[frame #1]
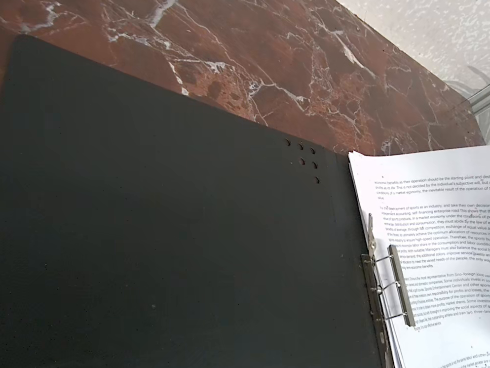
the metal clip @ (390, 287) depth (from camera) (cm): 29
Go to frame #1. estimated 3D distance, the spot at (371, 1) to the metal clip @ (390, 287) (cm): 45
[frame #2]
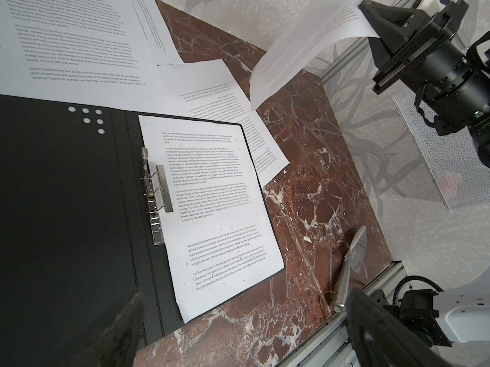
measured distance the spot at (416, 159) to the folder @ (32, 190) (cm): 91
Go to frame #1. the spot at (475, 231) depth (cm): 30
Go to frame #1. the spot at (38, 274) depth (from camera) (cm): 18
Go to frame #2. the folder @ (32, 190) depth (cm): 23
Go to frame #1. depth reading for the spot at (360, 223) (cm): 31
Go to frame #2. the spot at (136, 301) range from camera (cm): 9
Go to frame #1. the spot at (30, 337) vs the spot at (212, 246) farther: spot at (212, 246)
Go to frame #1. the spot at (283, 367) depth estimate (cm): 21
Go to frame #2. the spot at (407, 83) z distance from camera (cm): 28
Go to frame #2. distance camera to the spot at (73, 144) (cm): 26
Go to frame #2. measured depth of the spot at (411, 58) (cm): 25
